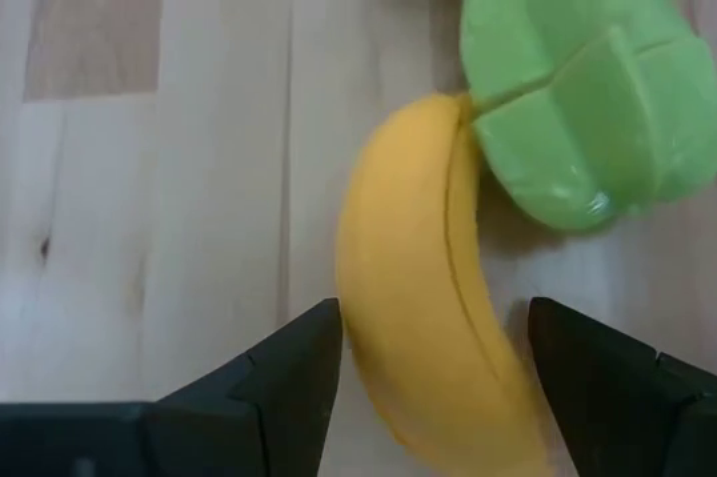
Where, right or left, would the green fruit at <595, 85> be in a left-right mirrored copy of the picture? left
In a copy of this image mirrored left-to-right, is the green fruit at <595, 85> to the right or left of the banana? left
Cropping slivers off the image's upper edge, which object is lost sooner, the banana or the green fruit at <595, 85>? the green fruit
